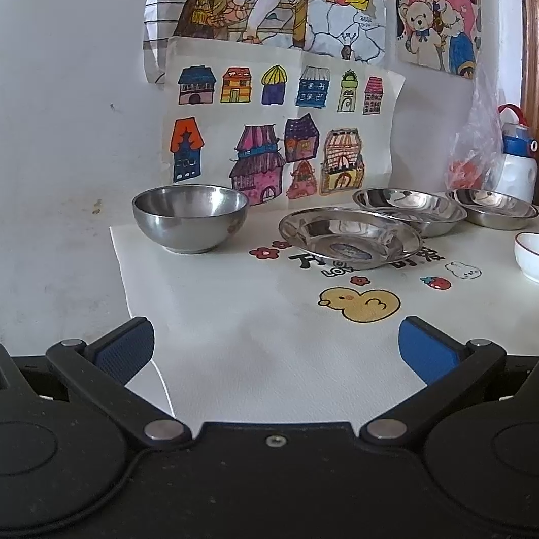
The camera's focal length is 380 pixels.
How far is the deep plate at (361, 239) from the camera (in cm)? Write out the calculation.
Physical span ≈ 15.6 cm
Edge pixels: (280, 221), (415, 252)
Span in pixels = √((415 − 280)² + (252 − 221)²) = 139 px
Depth = focal length × physical span ÷ span in pixels = 380 × 15.6 ÷ 139 = 42.6 cm
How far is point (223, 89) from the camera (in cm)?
45.0
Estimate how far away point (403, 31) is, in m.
0.542
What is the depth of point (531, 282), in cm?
34.1
